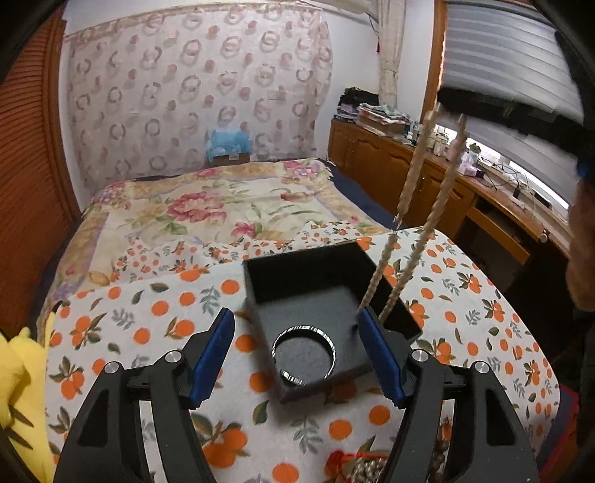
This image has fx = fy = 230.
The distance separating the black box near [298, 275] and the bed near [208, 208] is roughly 79.5 cm.
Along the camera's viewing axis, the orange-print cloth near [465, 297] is 27.8 cm out.
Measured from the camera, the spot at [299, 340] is 21.4 cm away.
